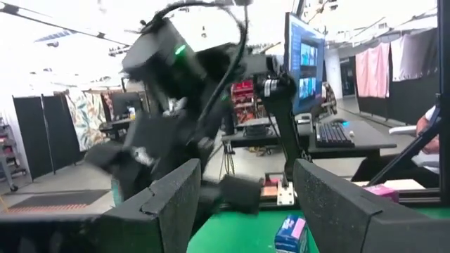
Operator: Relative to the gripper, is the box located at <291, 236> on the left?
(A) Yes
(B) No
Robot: (B) No
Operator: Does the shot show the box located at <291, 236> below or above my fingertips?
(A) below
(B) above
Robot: (A) below
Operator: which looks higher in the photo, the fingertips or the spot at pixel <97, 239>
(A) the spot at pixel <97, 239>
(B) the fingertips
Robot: (B) the fingertips
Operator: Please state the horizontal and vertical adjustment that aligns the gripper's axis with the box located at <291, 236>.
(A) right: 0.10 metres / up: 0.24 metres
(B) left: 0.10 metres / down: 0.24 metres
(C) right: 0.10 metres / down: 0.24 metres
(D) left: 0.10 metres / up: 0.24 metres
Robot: (C) right: 0.10 metres / down: 0.24 metres
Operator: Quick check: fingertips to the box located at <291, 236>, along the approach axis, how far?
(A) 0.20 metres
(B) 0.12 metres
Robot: (A) 0.20 metres
